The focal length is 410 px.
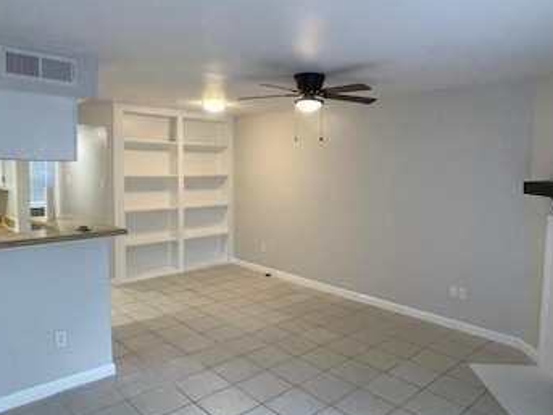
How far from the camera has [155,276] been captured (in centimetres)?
608

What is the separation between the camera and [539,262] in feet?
11.4

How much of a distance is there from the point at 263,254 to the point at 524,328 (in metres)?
3.64

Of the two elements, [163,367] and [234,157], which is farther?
[234,157]

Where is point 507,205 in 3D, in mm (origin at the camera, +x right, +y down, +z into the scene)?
(2144, -20, 3735)

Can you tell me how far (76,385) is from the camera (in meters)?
3.16

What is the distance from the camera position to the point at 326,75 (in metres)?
3.47

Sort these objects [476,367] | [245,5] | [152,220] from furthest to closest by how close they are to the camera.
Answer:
[152,220]
[476,367]
[245,5]

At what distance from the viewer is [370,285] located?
4929mm

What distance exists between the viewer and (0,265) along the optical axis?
9.17ft

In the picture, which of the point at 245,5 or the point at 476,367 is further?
the point at 476,367

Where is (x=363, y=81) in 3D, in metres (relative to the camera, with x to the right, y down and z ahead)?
(0.81, -1.16, 3.74)

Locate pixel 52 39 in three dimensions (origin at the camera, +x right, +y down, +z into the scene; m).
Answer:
(-1.41, -1.07, 2.66)

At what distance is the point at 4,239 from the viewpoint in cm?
283

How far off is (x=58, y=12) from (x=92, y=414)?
2.46m

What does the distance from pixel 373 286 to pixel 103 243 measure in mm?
3050

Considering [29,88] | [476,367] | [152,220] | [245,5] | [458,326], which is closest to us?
[245,5]

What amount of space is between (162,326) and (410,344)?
2447 mm

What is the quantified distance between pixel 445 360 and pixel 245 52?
9.69ft

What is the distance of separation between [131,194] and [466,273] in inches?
178

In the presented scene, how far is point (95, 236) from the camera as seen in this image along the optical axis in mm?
3154

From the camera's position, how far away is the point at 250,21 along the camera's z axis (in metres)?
2.22

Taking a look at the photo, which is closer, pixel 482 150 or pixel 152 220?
pixel 482 150
